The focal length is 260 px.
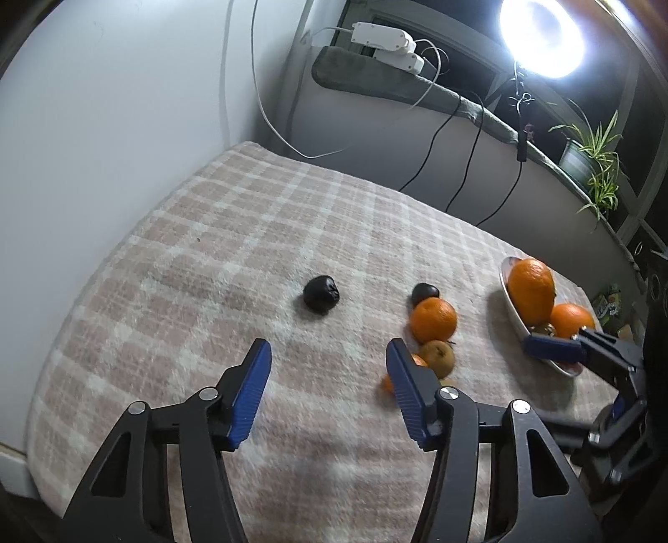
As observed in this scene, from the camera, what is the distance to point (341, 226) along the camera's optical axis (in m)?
0.259

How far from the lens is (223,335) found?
14.4 cm

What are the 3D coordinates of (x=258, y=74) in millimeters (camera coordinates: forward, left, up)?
(287, 107, 306)

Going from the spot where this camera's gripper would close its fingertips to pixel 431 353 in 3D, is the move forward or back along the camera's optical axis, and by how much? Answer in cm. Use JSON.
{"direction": "forward", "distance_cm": 2.5}

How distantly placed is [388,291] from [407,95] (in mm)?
386

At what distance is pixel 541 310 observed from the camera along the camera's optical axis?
0.627ft

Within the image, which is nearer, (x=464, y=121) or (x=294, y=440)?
(x=294, y=440)

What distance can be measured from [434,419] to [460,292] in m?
0.206

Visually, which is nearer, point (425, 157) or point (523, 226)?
point (425, 157)

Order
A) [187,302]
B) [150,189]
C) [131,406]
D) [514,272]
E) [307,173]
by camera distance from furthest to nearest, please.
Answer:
[307,173]
[514,272]
[150,189]
[187,302]
[131,406]

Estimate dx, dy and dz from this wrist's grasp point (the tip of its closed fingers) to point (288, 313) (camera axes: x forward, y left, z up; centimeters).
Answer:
(3.8, 2.7, 1.1)

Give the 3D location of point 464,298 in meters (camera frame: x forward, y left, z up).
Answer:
(0.239, -0.140, -0.021)

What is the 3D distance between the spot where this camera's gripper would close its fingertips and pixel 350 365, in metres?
0.034

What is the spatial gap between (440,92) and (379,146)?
6.68 inches

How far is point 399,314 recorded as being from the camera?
200 mm

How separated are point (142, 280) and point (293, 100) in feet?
1.456

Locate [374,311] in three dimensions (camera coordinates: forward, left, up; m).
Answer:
(0.194, -0.035, -0.026)

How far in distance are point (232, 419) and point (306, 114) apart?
51.8 centimetres

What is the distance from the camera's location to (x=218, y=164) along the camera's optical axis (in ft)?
0.918

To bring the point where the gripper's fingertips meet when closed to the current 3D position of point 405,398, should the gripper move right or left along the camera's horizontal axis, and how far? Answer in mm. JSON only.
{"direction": "right", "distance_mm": 29}

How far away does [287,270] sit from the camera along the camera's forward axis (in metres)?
0.195

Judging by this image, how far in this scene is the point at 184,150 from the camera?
218 millimetres

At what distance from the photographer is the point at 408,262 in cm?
25.0

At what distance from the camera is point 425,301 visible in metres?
0.187

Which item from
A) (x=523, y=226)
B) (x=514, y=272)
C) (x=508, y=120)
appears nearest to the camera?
(x=514, y=272)

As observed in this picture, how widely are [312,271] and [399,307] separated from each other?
77 millimetres

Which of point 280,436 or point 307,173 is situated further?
point 307,173
